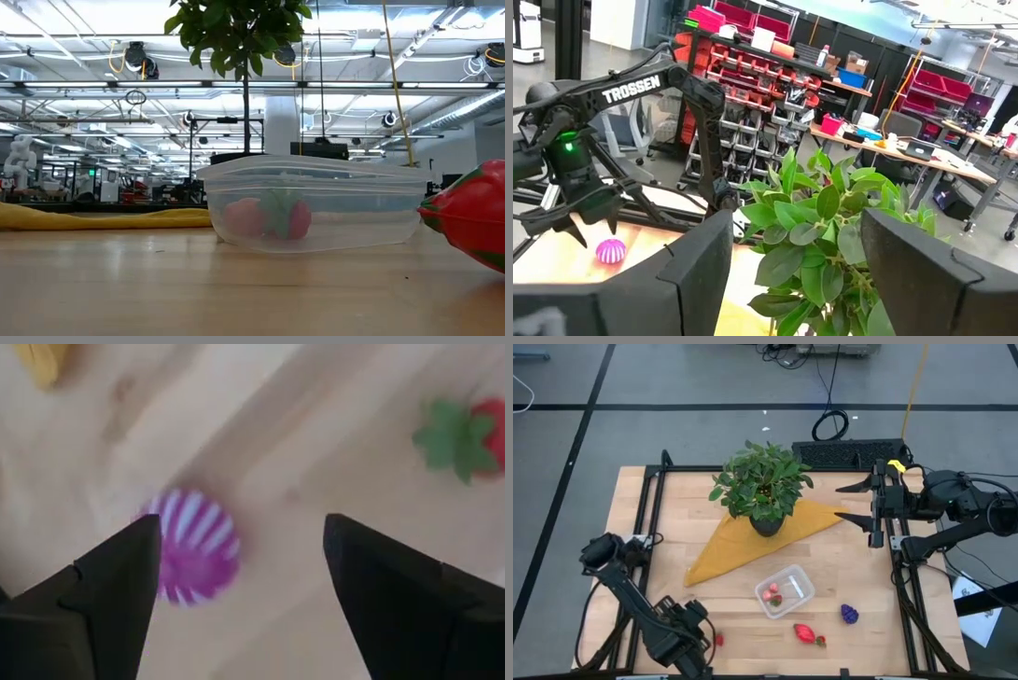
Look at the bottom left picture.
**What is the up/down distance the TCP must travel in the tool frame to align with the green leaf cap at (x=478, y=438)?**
Up by 1.5 cm

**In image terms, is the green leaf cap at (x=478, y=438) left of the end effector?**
No

